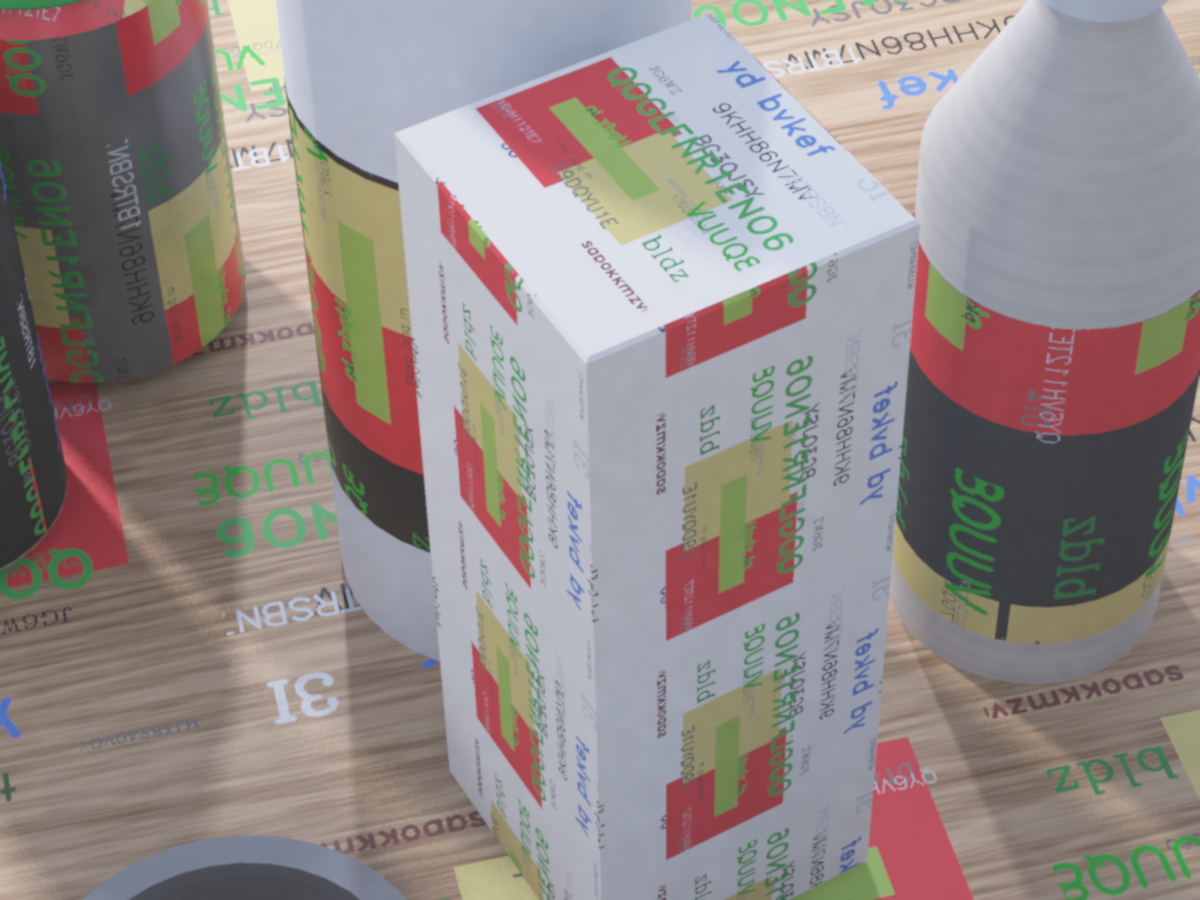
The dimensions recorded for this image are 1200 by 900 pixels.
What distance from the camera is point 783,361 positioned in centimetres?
54.2

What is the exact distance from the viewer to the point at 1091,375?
0.639 meters

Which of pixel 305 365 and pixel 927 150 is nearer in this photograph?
pixel 927 150

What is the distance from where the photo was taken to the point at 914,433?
68.3 cm

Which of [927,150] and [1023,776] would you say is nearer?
[927,150]

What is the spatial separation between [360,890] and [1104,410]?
0.194 metres

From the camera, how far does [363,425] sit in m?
0.676

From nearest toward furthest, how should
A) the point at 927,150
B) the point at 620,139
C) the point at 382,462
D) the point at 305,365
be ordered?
the point at 620,139 < the point at 927,150 < the point at 382,462 < the point at 305,365

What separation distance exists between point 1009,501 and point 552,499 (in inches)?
6.01

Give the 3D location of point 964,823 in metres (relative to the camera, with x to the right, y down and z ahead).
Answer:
(0.085, 0.087, 0.687)

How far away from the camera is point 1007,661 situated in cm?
71.0

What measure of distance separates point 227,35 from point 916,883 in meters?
0.364

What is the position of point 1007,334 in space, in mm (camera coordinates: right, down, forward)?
(88, -25, 635)

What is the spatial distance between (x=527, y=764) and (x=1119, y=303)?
160 millimetres

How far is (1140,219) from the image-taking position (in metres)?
0.613

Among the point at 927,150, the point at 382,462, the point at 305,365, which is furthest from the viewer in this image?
the point at 305,365

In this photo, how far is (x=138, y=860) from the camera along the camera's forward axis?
68.3 centimetres

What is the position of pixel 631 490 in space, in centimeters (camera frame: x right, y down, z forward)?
(0.6, 0.7, 54.3)

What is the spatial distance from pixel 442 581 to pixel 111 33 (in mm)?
165

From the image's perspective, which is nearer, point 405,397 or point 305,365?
point 405,397

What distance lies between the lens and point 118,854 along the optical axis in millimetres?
685

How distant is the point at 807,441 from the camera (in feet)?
1.844

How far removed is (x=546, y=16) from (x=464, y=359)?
6.9 centimetres
